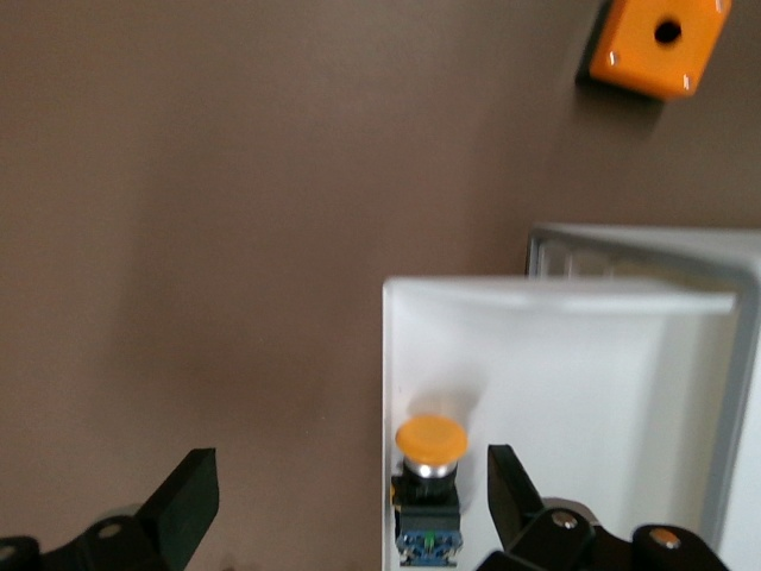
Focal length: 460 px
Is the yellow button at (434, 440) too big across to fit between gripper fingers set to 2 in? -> No.
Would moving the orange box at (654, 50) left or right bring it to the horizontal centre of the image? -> Left.
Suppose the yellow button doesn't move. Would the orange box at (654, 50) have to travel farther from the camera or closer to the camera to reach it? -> Closer.
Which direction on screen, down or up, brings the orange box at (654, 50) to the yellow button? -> Down.
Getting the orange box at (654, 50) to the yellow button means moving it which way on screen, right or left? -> Left.
